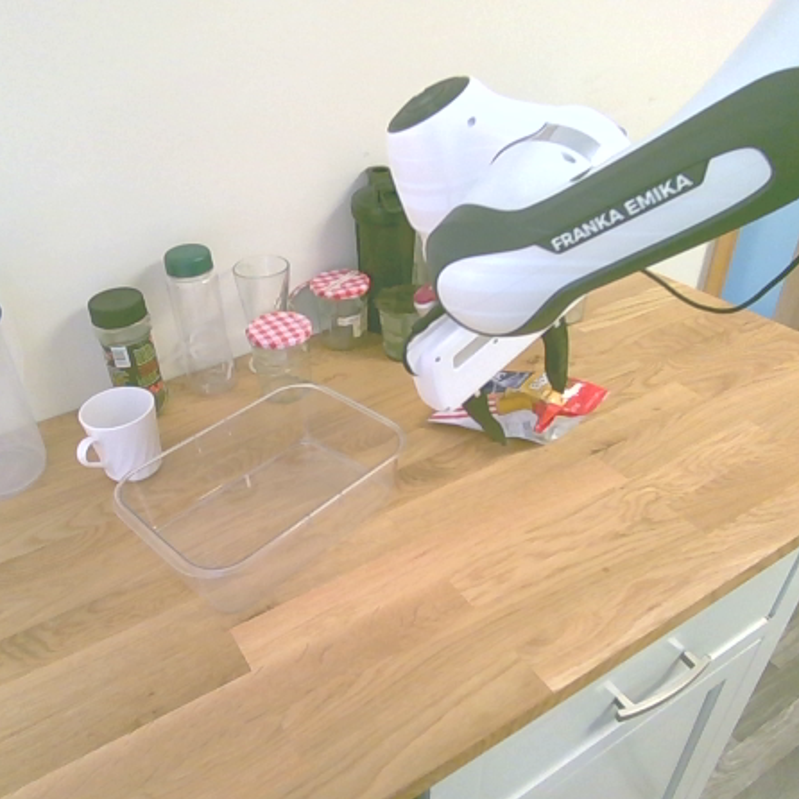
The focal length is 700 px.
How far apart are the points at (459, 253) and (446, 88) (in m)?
0.147
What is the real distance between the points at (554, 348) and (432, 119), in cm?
28.7
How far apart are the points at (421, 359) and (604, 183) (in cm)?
26.5
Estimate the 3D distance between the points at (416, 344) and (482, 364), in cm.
7.3
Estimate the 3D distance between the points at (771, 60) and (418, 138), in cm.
23.8
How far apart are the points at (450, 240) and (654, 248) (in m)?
0.122
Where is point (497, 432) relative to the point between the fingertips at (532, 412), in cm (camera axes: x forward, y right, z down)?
-3.3, -4.5, 2.1
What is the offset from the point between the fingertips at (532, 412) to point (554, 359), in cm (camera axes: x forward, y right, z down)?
-3.0, 1.3, -5.3
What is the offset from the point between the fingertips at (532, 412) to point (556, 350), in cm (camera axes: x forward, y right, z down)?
-4.2, 1.1, -6.1
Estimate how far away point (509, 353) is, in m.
0.654
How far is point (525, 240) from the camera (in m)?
0.409
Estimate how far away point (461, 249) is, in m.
0.439
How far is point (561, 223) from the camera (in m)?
0.390
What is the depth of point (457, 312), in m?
0.470
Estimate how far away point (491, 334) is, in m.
0.472
